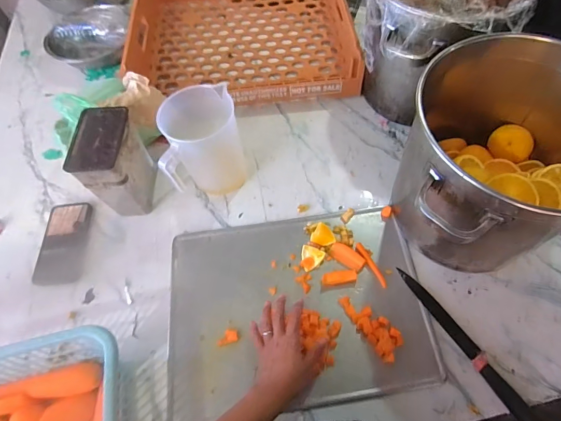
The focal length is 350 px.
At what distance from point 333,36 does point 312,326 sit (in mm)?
780

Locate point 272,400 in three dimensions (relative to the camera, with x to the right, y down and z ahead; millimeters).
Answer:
(-8, 257, 492)

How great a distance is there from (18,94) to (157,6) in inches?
17.20

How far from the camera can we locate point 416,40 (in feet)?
1.982

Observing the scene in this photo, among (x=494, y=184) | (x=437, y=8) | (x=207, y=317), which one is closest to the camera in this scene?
(x=494, y=184)

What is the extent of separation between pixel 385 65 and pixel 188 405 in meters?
0.749

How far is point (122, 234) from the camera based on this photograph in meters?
0.743

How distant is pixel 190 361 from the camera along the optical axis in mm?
616

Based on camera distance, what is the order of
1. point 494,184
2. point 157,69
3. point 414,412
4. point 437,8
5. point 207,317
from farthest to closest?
point 157,69
point 437,8
point 207,317
point 414,412
point 494,184

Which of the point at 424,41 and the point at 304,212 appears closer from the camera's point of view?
the point at 424,41

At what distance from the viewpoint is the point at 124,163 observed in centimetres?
65.1

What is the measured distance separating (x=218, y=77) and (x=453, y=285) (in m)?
0.745

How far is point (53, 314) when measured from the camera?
678mm

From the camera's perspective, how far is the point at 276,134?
0.834 m

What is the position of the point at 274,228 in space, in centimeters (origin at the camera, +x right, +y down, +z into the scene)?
(-0.9, 3.6, 71.0)

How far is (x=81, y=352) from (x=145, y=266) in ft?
0.551

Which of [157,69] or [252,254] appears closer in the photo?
[252,254]

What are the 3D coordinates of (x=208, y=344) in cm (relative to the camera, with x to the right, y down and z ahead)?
(-12.1, 22.8, 62.6)

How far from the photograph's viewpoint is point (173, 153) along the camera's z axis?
0.617 meters

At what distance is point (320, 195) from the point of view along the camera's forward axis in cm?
73.6

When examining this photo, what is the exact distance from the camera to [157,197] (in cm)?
77.7

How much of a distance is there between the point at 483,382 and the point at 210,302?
475 mm

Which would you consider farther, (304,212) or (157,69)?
(157,69)
